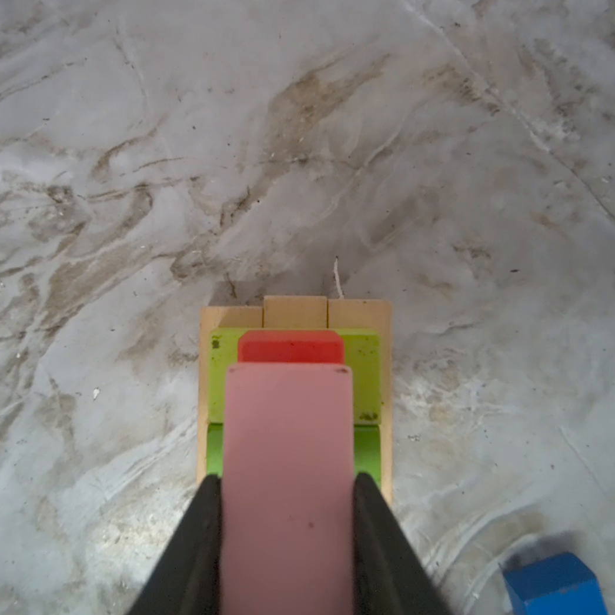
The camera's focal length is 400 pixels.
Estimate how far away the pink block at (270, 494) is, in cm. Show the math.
Actual span ≈ 2.8 cm
Edges: (222, 494), (352, 494)
Span in pixels = 352 - 222 = 130 px
Distance = focal length · actual span / span in pixels = 400 · 2.8 / 130 = 8.6 cm
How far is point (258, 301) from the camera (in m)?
0.168
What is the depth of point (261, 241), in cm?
16.9
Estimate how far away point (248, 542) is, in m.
0.083
